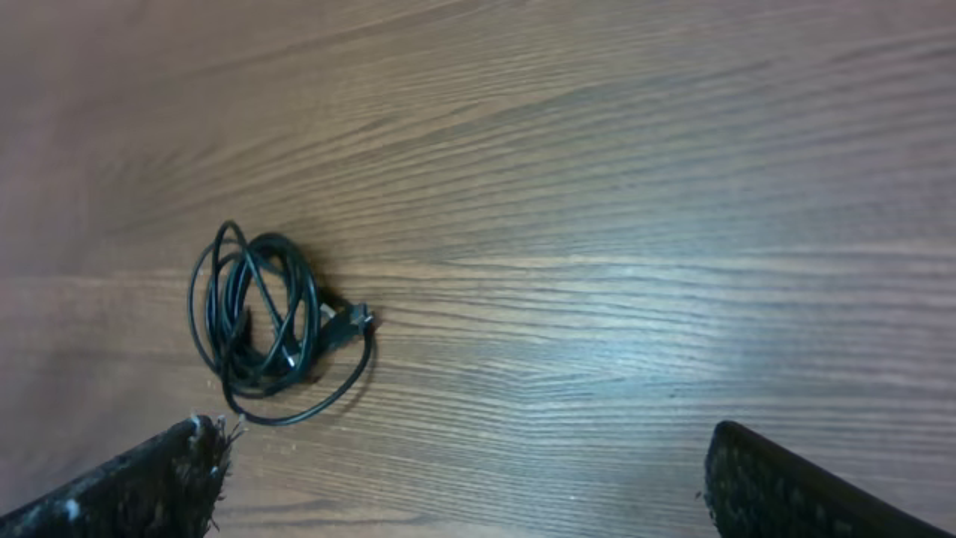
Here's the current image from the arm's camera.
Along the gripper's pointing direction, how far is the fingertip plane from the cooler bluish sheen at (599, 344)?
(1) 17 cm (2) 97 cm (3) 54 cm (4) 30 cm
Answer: (1) 17 cm
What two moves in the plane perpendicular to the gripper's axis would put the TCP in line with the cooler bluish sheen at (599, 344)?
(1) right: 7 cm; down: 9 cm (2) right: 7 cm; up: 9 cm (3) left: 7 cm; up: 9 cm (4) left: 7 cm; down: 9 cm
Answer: (1) right: 7 cm; down: 9 cm
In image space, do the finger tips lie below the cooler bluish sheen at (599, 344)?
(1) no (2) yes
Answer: (2) yes
